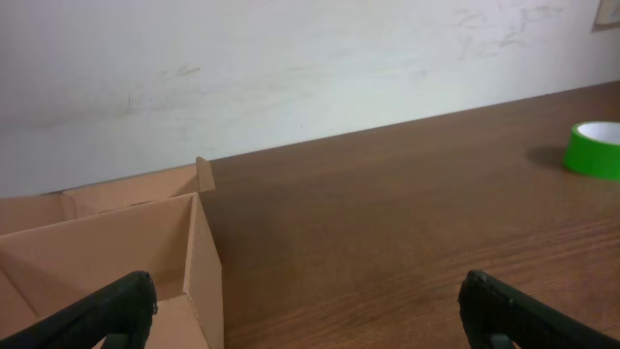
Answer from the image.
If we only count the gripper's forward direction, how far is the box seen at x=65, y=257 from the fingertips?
6.6 in

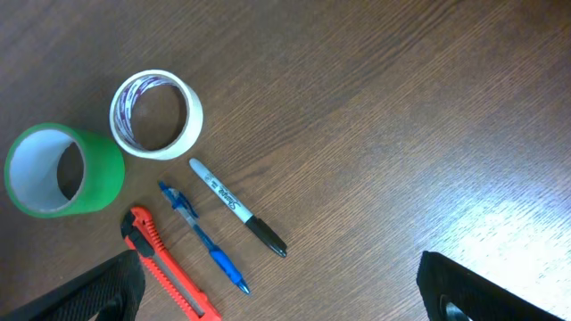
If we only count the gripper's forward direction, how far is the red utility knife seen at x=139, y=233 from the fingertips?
6.5 in

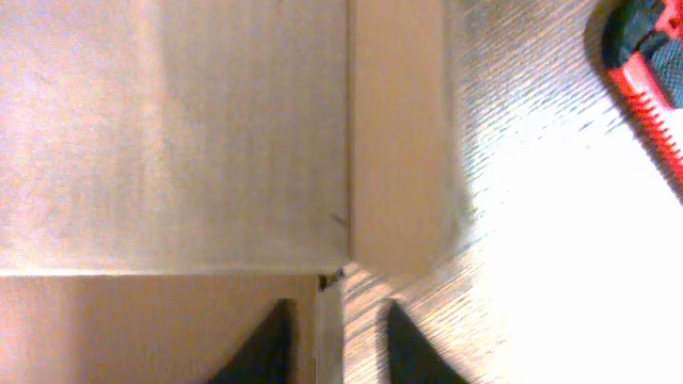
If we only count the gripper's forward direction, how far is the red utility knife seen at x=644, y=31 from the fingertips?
3.4 in

